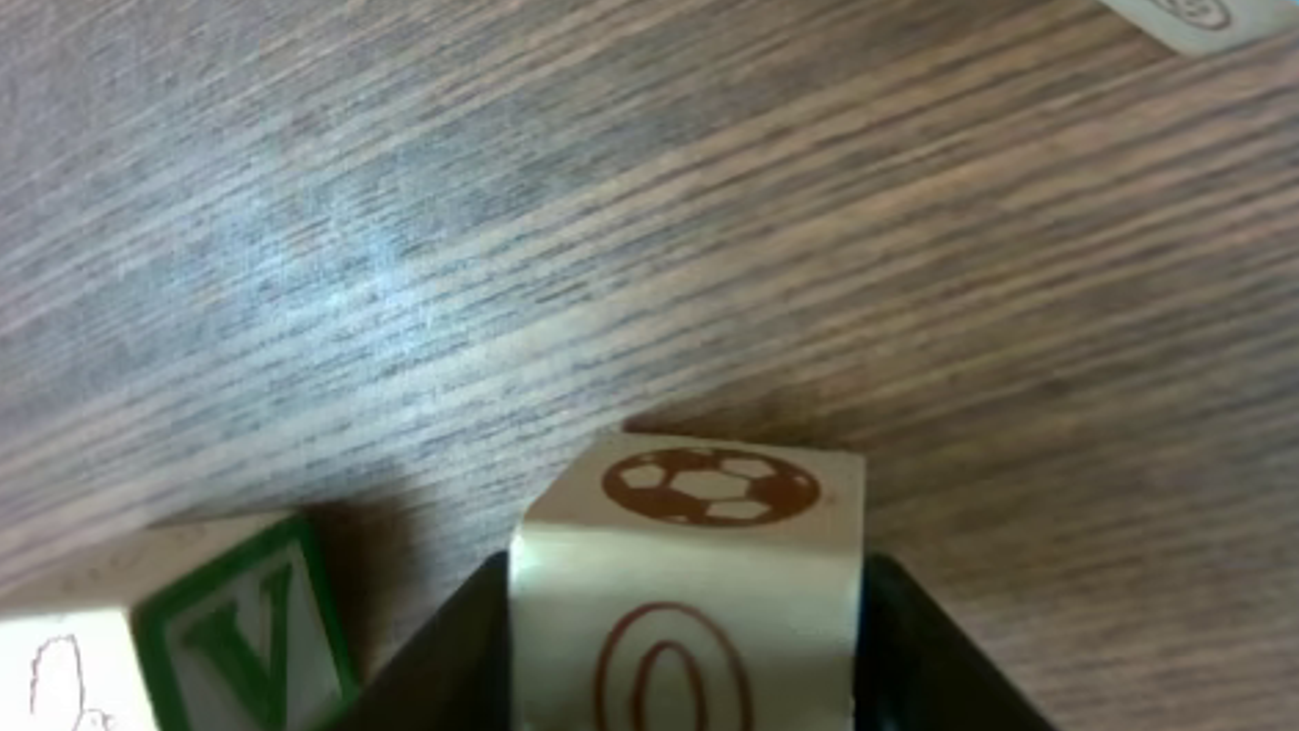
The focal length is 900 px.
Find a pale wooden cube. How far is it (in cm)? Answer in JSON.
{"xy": [158, 657], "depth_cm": 9.6}
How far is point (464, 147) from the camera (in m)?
0.11
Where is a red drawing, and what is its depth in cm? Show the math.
Pixel: (690, 486)
Endpoints: (602, 486), (820, 486)
Span in the image = 820 - 602 = 218 px
Actual span ≈ 2.2 cm
Distance = focal length · actual span / span in the image = 900 · 2.2 / 218 = 9.1 cm
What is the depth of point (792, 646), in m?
0.08
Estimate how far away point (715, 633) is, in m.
0.08
